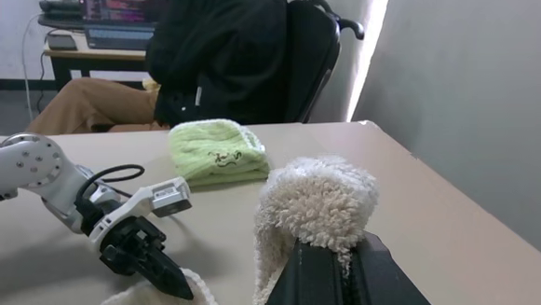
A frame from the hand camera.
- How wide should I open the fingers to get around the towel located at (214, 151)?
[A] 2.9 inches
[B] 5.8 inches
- B
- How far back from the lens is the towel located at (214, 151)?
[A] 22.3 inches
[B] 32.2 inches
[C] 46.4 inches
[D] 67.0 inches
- A
